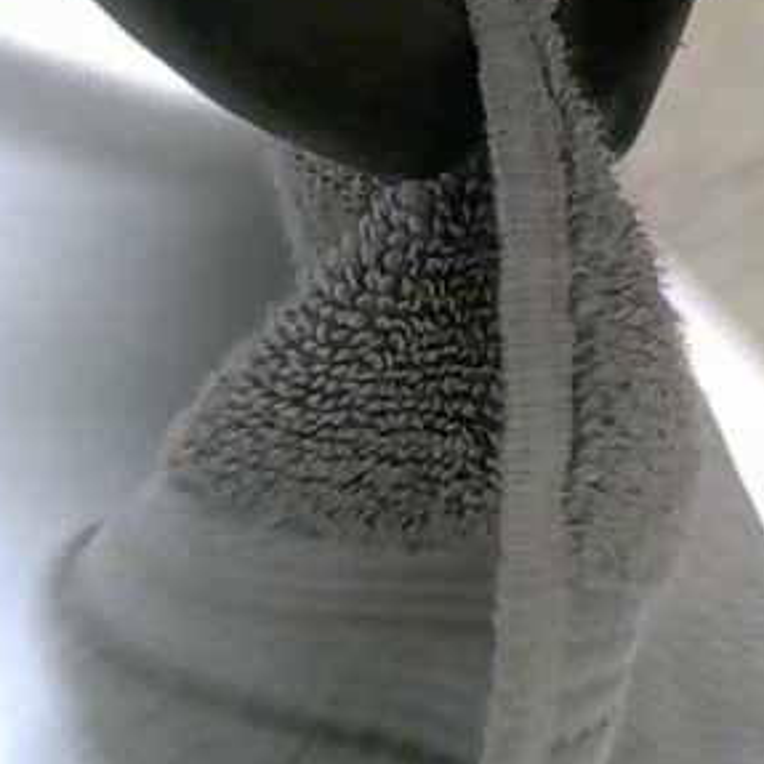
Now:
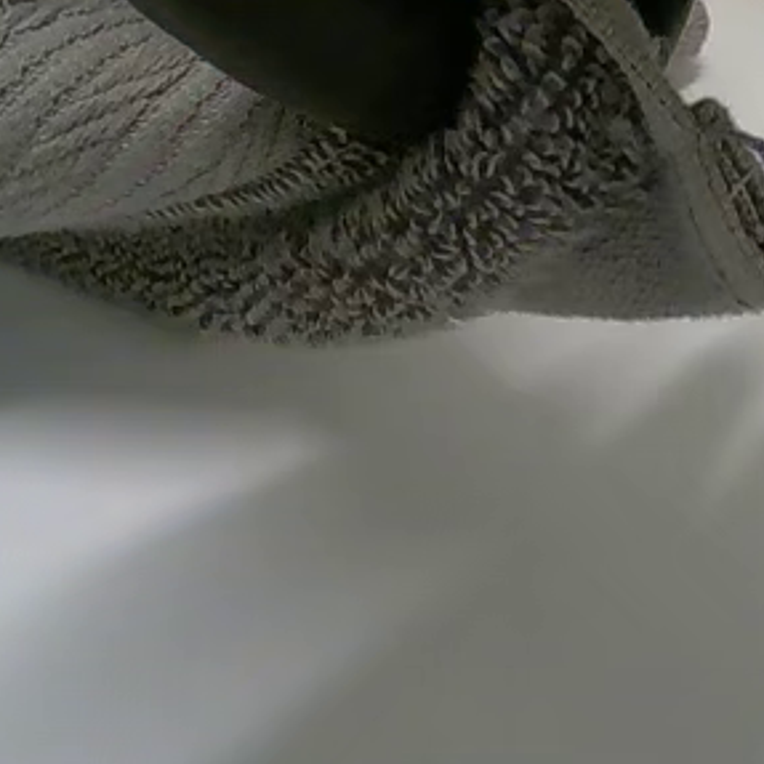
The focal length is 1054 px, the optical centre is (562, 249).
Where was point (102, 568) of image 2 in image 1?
out of view
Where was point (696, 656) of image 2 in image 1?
out of view
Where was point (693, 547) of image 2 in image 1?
out of view
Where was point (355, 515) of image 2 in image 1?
out of view
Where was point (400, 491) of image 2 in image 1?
out of view
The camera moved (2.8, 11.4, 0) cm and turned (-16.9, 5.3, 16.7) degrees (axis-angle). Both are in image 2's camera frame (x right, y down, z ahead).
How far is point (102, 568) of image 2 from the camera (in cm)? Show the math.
Match in image 1: out of view, so can't triangulate
Depth by eye ≈ 23.8 cm
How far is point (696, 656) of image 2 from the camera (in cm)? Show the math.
Match in image 1: out of view, so can't triangulate
Depth by eye ≈ 26.3 cm
